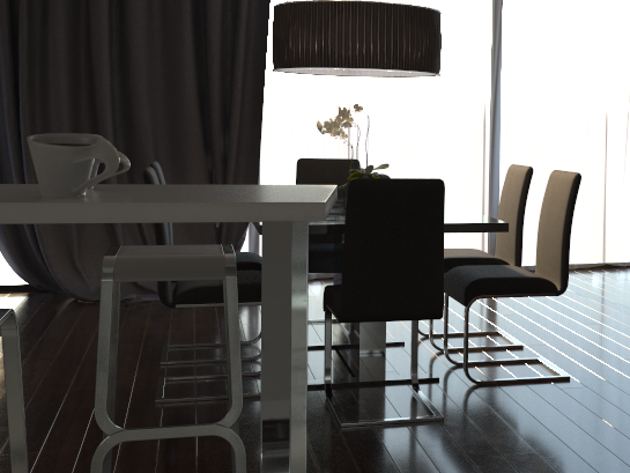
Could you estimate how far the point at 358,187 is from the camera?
3869 millimetres

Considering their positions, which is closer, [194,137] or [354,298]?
[354,298]

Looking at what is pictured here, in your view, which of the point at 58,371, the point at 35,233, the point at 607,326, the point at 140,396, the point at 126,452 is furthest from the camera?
the point at 35,233

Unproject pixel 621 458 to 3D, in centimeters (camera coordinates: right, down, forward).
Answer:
(108, 79, 352)

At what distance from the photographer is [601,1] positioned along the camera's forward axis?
8.03 metres

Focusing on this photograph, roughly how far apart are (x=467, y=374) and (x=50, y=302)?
332 centimetres

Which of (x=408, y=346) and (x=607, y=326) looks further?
(x=607, y=326)

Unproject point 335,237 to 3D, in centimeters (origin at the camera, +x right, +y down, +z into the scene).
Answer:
(11, 1, 539)

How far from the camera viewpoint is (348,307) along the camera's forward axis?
3973 mm

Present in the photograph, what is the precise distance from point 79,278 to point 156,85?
1394 mm

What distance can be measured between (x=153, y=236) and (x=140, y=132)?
0.71 meters

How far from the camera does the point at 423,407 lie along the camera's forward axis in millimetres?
4254

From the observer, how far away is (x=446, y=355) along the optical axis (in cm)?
496

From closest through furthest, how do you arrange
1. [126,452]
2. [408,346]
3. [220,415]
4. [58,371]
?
[126,452], [220,415], [58,371], [408,346]

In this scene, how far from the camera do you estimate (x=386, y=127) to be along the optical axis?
307 inches

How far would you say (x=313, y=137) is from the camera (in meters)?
7.69

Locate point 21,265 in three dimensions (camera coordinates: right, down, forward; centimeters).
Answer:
(-189, 18, 721)

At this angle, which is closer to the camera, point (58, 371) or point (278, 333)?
point (278, 333)

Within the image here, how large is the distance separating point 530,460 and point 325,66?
78.1 inches

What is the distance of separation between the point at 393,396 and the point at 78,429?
49.5 inches

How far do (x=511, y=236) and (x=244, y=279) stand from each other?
1.57m

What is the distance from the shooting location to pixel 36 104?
7.08m

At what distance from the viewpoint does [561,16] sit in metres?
7.93
